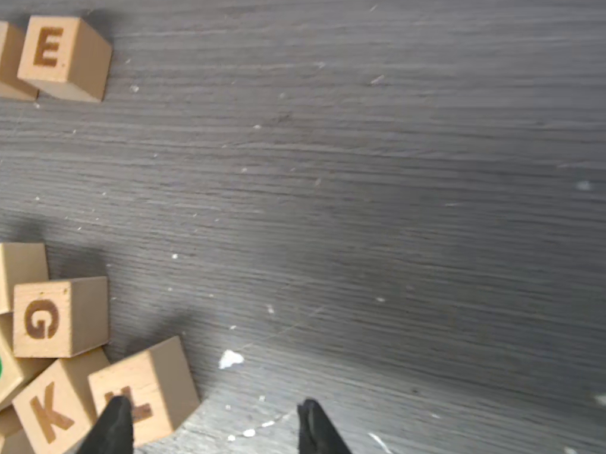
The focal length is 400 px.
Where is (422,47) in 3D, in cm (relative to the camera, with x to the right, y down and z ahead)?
(4.9, -7.1, 17.4)

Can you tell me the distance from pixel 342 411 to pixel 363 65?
13.4cm

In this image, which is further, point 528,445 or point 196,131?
point 196,131

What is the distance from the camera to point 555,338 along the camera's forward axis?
164 millimetres

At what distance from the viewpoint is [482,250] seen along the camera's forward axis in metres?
0.17

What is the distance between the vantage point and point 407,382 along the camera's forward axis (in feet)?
0.55

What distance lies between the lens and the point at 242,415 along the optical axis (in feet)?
0.58

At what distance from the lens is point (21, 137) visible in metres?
0.20

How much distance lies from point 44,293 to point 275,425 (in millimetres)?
111

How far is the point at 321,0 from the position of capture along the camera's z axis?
0.591 ft

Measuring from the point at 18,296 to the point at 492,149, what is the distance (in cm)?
20.5

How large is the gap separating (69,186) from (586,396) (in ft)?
0.76

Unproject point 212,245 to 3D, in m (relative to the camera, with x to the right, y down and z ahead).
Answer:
(-0.043, 0.008, 0.181)

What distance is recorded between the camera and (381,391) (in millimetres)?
170

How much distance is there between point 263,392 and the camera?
0.17 metres

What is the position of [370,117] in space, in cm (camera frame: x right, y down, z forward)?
(2.7, -4.4, 17.5)

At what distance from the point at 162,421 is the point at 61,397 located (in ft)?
0.15

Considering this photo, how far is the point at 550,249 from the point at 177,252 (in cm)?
14.8

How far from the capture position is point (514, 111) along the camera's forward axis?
169 millimetres
